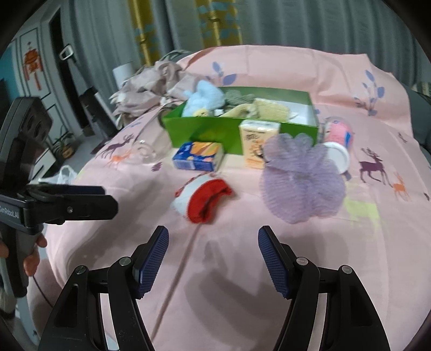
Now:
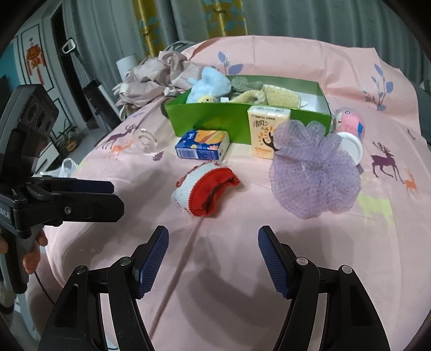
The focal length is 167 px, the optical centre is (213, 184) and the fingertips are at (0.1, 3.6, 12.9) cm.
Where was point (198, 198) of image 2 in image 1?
[195, 207]
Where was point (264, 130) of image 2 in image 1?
[255, 143]
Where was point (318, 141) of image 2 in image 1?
[305, 152]
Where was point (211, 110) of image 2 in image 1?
[206, 123]
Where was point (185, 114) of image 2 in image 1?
[181, 127]
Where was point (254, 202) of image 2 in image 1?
[246, 209]
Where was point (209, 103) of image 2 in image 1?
[204, 117]
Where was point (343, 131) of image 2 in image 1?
[330, 141]
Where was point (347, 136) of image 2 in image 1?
[333, 146]
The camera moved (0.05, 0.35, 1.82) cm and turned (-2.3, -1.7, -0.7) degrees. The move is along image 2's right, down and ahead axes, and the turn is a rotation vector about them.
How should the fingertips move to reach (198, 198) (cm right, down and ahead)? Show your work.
Same point in image 1: (195, 207)
Lens distortion: small
Without the rotation = (195, 207) rotated by (2.3, 1.7, 0.7) degrees = (200, 200)
Disparity in x = 200 - 198 = 2 px, too small to triangulate
Depth ~ 15.9 cm
Right of the camera = (x - centre x) * depth / focal length = (198 - 213) * 15.9 / 167 = -1.4 cm
Down from the camera = (y - centre y) * depth / focal length = (198 - 184) * 15.9 / 167 = 1.3 cm
Offset = (right, down, depth) - fingertips = (-1.4, 1.3, 15.9) - (0.1, 3.6, 12.9) = (-1.5, -2.3, 3.0) cm
Between the fingers? no
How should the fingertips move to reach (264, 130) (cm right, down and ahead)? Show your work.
Same point in image 1: (255, 143)
Lens distortion: small
Without the rotation = (255, 143) rotated by (2.3, 1.7, 0.7) degrees = (261, 136)
Disparity in y = 136 - 130 = 6 px, too small to triangulate
Depth ~ 19.5 cm
Right of the camera ~ 6.3 cm
Down from the camera ~ -6.8 cm
Offset = (right, down, depth) - fingertips = (6.3, -6.8, 19.5) - (0.1, 3.6, 12.9) = (6.2, -10.4, 6.6) cm
Between the fingers? no
